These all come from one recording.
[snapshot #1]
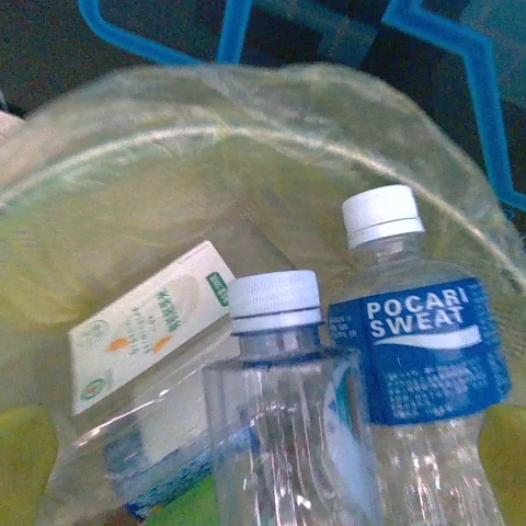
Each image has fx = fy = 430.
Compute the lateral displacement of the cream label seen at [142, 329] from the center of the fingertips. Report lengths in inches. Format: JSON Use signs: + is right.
{"right_in": -2.2}

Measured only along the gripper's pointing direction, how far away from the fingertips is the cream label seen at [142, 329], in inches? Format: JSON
{"estimate_in": 3.8}

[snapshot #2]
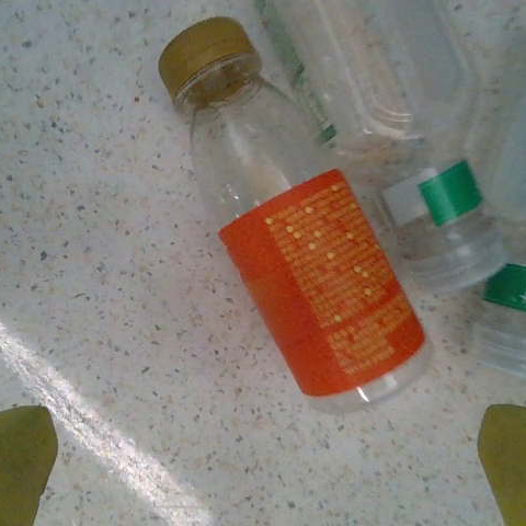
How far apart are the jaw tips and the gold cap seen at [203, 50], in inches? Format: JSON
{"estimate_in": 5.4}

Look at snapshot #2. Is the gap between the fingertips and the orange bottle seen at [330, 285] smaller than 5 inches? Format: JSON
{"estimate": true}

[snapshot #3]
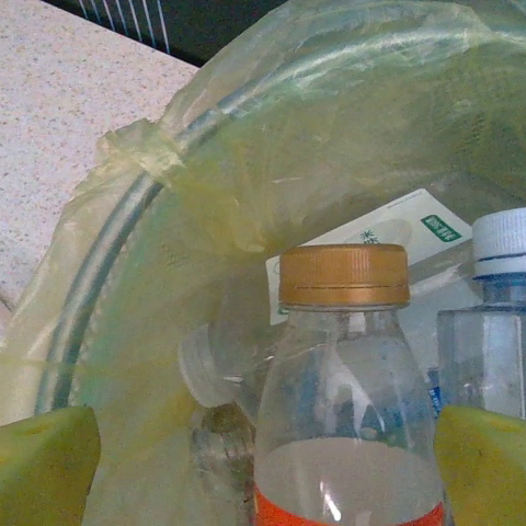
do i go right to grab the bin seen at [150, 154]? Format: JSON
{"estimate": false}

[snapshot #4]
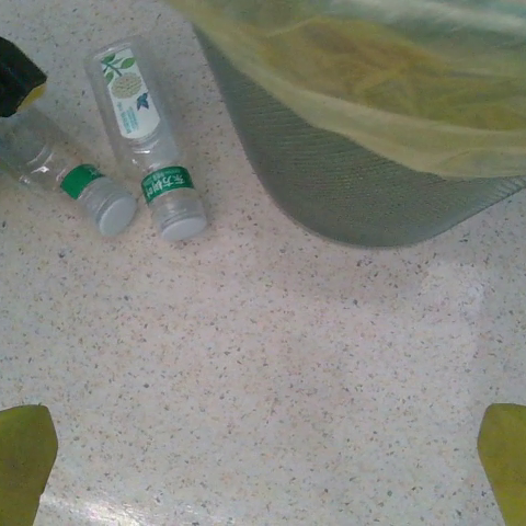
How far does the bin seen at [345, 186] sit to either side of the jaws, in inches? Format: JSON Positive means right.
{"right_in": 1.6}

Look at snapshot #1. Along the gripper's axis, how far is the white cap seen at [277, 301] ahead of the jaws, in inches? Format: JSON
{"estimate_in": 2.2}

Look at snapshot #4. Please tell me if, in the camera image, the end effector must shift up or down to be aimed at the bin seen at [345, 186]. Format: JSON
{"estimate": "up"}

